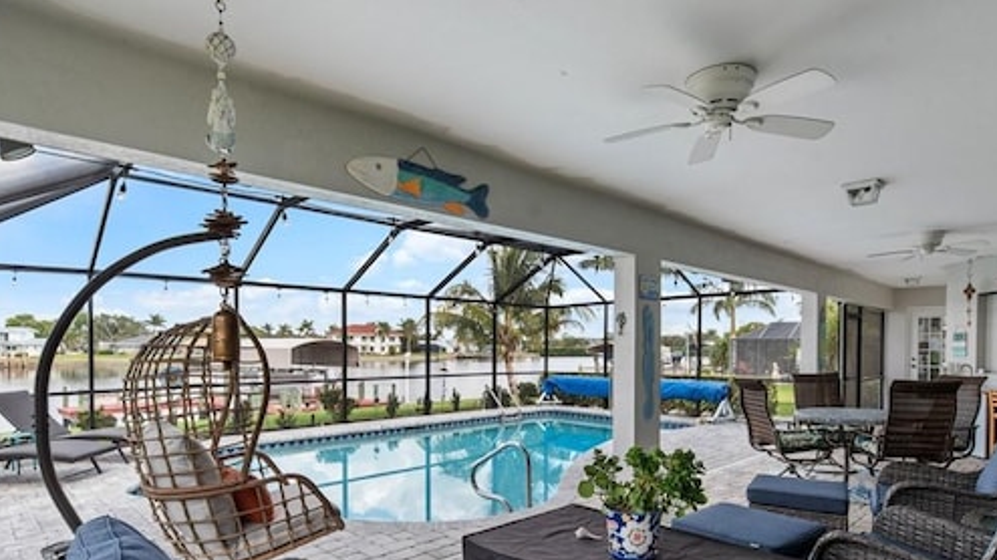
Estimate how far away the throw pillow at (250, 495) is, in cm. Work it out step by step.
Edges: (230, 466), (257, 524)
Actual size ≈ 28.4 cm
Apparent size = √((257 - 230)² + (524 - 466)²) = 64 px
Focal length ≈ 570 px
Distance from the camera = focal length × actual size / apparent size = 570 × 28.4 / 64 = 252.9 cm
